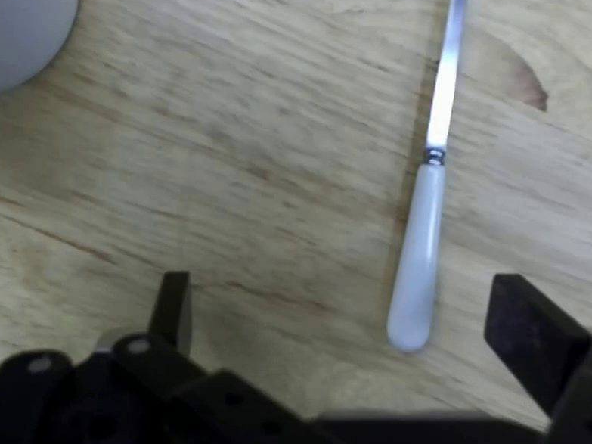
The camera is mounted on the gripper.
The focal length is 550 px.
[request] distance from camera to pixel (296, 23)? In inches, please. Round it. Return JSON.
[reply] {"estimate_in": 7}
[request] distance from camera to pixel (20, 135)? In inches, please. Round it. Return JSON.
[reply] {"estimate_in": 7}
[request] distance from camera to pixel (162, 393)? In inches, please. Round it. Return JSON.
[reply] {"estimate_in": 4}
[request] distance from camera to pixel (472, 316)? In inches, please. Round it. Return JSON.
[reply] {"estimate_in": 8}
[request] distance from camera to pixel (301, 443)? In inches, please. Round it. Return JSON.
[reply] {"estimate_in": 3}
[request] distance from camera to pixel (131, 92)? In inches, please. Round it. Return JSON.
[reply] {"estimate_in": 7}
